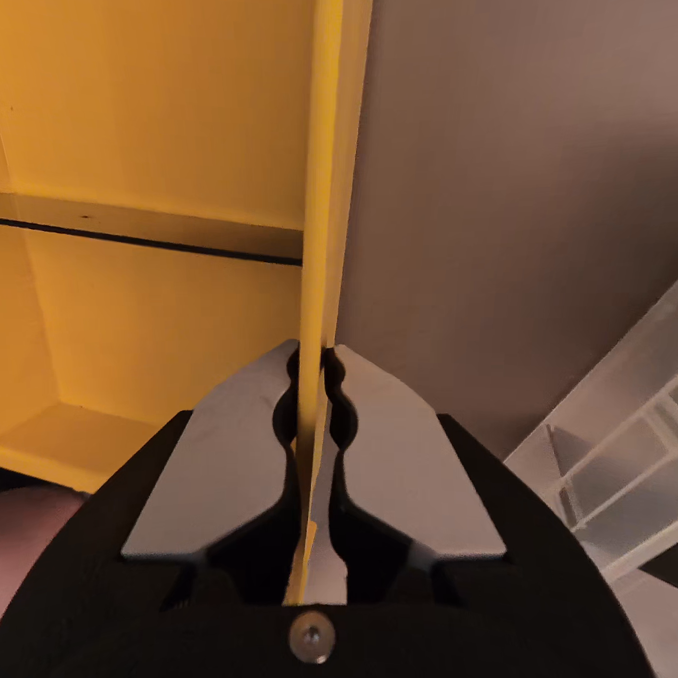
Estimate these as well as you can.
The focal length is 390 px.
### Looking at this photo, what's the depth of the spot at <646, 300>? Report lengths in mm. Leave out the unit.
176

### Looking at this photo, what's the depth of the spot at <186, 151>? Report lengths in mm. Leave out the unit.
177

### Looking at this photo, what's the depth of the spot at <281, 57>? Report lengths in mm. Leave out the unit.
159

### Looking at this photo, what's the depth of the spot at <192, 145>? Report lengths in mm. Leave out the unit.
175

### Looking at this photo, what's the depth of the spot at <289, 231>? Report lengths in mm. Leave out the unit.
177

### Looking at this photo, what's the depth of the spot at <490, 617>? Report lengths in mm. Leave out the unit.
54

